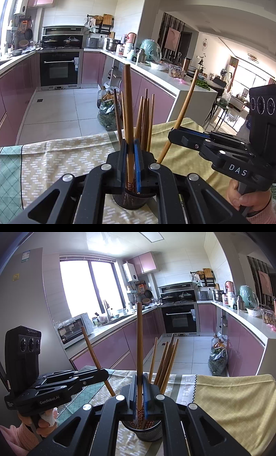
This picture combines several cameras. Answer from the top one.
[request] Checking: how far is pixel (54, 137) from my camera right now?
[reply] That's 45.2in.
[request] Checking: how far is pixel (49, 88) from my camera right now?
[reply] That's 75.2in.
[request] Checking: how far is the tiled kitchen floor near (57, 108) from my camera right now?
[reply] That's 61.8in.
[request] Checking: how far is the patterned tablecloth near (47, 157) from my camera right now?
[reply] That's 9.5in.
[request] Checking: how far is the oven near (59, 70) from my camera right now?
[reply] That's 72.9in.
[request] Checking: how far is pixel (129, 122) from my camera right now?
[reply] That's 4.4in.
